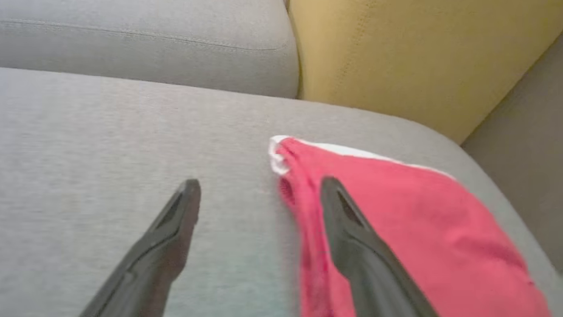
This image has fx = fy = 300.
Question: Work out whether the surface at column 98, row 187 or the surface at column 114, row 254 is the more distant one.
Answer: The surface at column 98, row 187

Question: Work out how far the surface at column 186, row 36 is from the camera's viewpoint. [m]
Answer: 0.436 m

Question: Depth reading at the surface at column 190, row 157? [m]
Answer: 0.226 m

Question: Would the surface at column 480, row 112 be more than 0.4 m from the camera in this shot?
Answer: Yep

